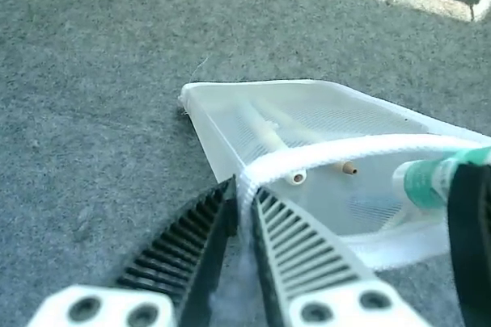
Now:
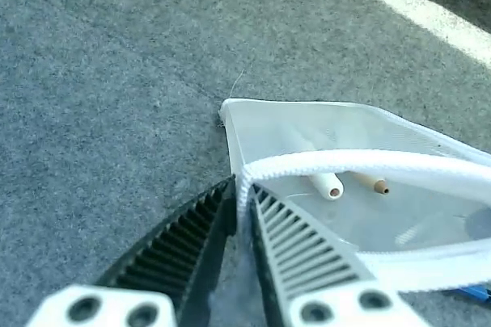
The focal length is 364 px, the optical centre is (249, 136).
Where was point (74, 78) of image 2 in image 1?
out of view
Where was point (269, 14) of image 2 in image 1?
[122, 18]
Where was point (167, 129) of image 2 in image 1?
[56, 166]
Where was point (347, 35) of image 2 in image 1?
[205, 13]
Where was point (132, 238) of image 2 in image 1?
[56, 285]
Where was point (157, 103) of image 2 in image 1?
[36, 144]
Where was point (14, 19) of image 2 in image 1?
out of view
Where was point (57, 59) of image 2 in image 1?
out of view
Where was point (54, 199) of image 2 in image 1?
out of view
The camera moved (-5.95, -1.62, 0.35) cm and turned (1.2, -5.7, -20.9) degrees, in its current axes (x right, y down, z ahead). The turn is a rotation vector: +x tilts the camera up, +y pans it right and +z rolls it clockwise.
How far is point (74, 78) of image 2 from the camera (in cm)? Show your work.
Match in image 1: out of view, so can't triangulate
Estimated depth ≈ 32.6 cm
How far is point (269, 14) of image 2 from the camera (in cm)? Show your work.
Match in image 1: (122, 18)
Lens distortion: small
Corrected for the turn = (122, 18) rotated by (-1.2, 5.7, 20.9) degrees = (208, -1)
Disparity in x = 208 − 269 = -61 px
Pixels from centre = 208 − 249 = -41 px
Depth = (focal length × move right − pixels from centre × move ahead) ÷ disparity = (364 × (-5.95) − (-41) × 0.35) ÷ (-61) = (-2165.8 − (-14.35)) ÷ (-61) = -2151.45 ÷ (-61) = 35.3 cm
